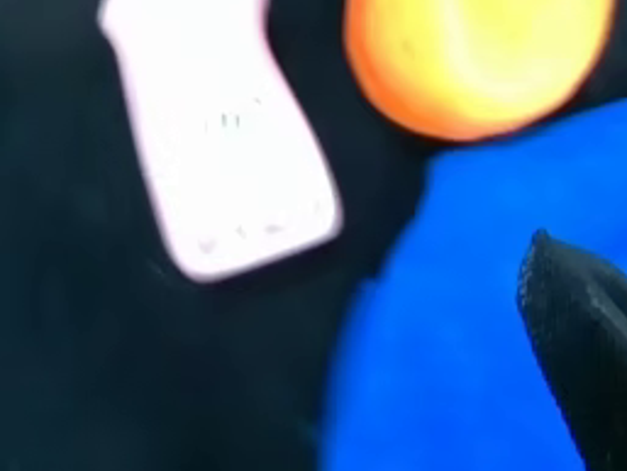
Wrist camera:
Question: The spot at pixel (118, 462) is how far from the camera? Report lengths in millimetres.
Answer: 246mm

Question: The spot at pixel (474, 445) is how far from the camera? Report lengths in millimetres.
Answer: 246mm

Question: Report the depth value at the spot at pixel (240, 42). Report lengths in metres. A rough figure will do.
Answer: 0.24m

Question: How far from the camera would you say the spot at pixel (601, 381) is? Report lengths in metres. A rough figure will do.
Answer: 0.11m

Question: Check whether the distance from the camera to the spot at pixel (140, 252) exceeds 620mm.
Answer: No

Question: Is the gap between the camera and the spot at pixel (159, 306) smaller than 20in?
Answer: Yes

